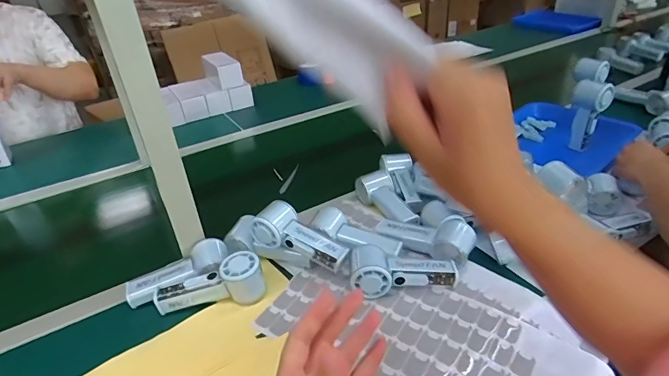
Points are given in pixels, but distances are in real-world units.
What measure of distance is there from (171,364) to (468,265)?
43.3 centimetres

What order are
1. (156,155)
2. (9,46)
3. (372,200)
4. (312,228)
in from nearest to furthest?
(156,155) < (312,228) < (372,200) < (9,46)

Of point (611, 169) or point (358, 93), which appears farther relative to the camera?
point (611, 169)

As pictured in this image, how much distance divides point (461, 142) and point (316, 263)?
441 mm

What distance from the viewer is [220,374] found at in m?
0.517

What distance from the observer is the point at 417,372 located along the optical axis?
1.621 ft

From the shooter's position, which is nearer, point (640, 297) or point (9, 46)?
point (640, 297)

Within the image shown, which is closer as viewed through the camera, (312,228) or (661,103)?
(312,228)

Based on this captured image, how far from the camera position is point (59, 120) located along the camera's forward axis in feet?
4.513

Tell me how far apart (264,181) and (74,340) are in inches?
20.90

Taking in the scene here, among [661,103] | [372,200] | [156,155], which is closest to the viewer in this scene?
[156,155]

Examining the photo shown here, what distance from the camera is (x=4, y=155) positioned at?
1060 mm

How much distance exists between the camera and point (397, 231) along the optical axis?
0.676 m

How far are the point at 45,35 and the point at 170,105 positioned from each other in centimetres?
47.7

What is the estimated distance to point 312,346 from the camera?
30.4 centimetres

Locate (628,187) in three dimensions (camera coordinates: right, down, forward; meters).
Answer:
(0.545, -0.001, 0.764)

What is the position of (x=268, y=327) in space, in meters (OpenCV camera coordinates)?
(-0.092, 0.194, 0.573)

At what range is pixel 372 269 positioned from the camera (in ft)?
1.868

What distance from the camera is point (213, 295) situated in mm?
603

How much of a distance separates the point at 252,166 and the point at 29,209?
671mm

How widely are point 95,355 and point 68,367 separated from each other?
0.031m

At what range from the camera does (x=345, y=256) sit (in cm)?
61.8

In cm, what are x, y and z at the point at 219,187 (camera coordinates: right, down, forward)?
(-28.2, -0.1, 101.2)
